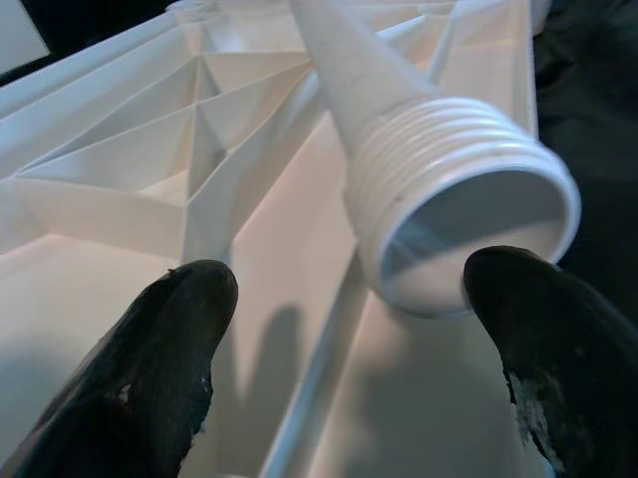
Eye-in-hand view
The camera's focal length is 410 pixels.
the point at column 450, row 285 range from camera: 98mm
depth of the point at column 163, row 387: 65mm
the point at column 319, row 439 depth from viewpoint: 116mm
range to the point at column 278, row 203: 185mm
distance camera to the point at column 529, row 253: 87mm
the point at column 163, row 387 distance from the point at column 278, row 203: 127mm
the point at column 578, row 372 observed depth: 62mm
